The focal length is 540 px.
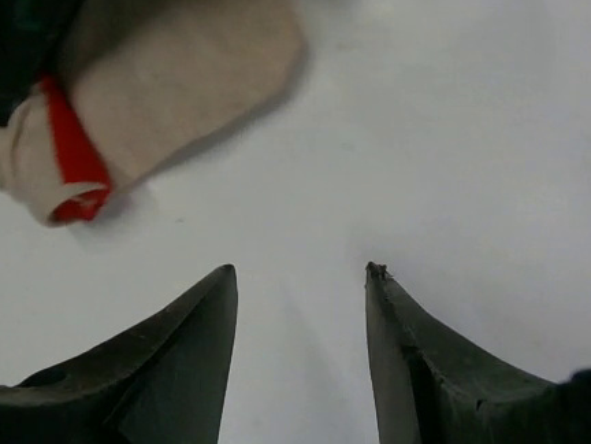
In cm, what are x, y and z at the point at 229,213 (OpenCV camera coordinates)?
(-2.9, -0.4, 23.6)

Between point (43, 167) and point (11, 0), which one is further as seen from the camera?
point (43, 167)

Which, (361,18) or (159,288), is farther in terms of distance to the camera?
(159,288)

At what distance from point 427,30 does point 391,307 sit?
14.1cm

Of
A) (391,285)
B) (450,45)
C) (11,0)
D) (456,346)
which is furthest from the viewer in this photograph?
(450,45)

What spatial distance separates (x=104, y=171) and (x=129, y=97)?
0.032m

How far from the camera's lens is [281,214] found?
23.3cm

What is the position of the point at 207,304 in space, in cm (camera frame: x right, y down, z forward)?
(-1.9, 1.8, 11.6)

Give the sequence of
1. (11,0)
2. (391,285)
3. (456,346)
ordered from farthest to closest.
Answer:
1. (11,0)
2. (391,285)
3. (456,346)

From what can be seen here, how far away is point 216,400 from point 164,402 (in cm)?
4.1

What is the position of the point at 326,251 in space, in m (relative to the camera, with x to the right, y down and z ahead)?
(0.013, 0.013, 0.233)

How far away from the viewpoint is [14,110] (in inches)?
8.50

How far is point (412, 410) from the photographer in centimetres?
7.5

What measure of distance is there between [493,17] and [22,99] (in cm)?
18.8

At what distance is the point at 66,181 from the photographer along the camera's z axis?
213 millimetres

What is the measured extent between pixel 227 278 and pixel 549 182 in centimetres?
14.4

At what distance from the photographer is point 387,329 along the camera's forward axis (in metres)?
0.101

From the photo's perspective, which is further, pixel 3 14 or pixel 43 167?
pixel 43 167

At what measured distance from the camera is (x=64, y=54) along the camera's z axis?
22.1 centimetres

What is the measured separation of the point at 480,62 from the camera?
0.686ft

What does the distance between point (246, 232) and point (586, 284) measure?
145 millimetres

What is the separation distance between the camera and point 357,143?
0.730ft

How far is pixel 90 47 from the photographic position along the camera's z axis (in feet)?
0.719
